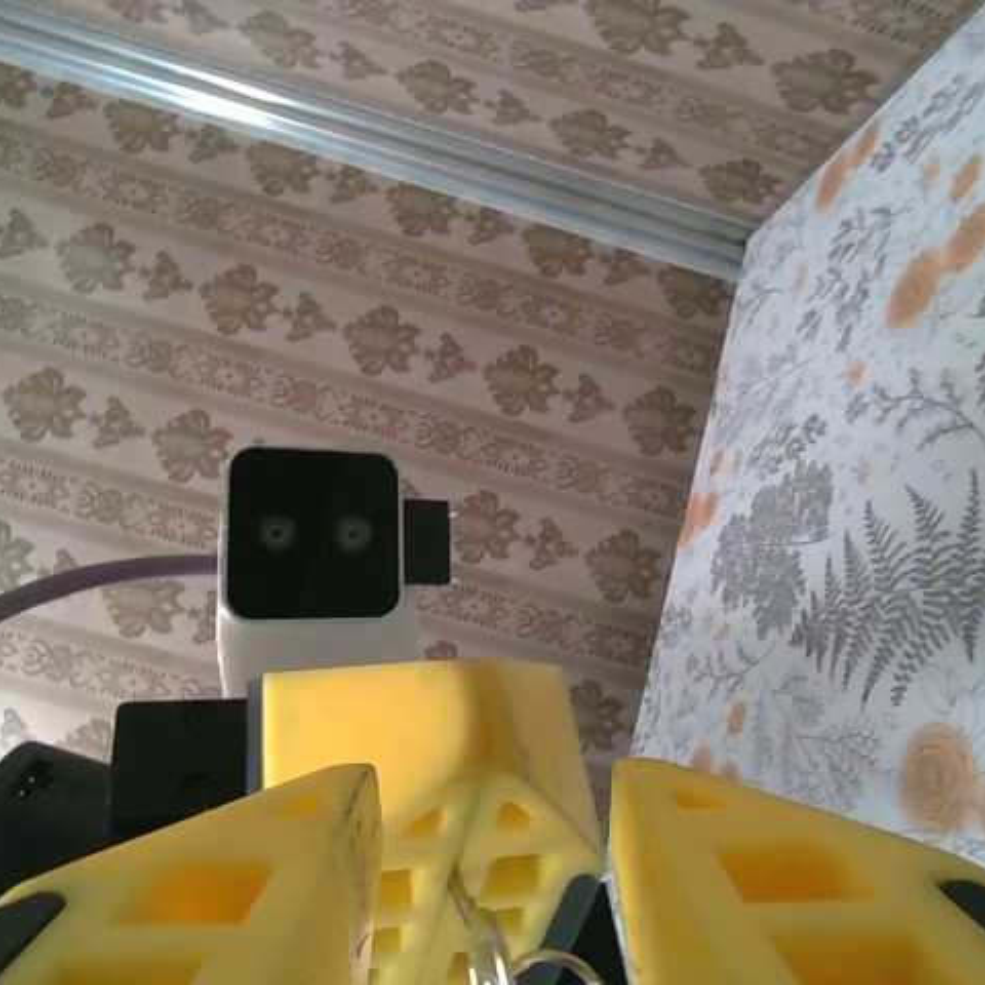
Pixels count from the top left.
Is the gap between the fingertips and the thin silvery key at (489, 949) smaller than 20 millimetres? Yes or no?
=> no
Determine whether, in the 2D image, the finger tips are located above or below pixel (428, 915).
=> above
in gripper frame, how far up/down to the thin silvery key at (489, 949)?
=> down: 41 millimetres
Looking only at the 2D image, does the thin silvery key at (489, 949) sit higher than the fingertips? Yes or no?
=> no
